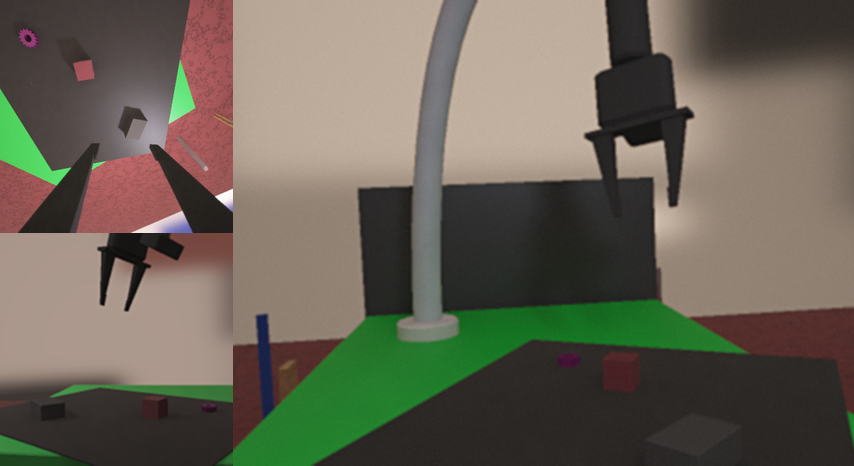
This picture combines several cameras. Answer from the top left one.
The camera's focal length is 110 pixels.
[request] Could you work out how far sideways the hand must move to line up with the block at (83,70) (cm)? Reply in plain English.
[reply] Maybe 6.5 cm left.
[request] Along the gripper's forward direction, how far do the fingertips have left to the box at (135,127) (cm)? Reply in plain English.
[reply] Something like 17.7 cm.
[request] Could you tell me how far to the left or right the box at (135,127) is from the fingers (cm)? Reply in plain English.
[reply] I'd say 4.1 cm right.
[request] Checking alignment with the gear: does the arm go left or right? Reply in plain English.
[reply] Should be left.
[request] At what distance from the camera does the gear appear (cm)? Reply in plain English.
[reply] It's roughly 18.9 cm from the lens.
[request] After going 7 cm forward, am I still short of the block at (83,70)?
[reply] yep
